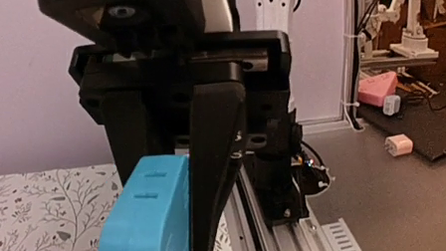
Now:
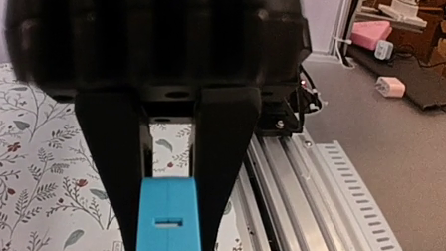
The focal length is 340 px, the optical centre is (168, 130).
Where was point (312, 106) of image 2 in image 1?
[320, 184]
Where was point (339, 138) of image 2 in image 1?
[345, 215]
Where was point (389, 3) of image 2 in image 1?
[400, 41]
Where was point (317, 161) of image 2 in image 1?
[321, 244]
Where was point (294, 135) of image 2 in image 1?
[301, 221]
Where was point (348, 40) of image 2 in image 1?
[356, 103]
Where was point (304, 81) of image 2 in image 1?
[312, 159]
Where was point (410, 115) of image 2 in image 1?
[420, 170]
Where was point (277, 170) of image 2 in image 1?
out of view
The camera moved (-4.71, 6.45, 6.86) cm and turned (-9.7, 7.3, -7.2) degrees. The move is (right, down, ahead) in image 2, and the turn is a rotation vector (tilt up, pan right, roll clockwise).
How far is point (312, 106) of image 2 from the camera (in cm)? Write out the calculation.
Match in image 1: (320, 184)
Lens distortion: too large to triangulate
Depth ≈ 50.5 cm
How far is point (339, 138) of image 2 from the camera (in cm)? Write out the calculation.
Match in image 1: (345, 215)
Lens distortion: too large to triangulate
Depth ≈ 43.5 cm
